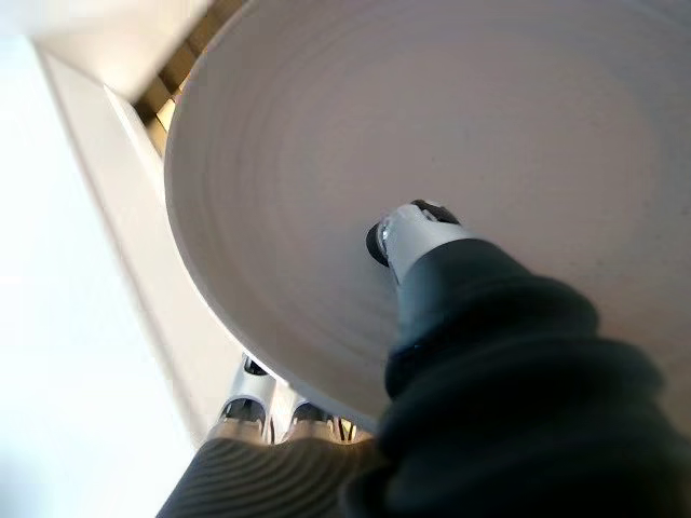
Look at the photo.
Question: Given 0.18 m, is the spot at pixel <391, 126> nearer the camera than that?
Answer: yes

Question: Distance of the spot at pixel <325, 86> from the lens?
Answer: 143 mm or so.

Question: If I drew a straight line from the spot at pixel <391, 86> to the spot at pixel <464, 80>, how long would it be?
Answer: 31 mm

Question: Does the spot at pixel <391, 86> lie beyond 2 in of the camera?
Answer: yes

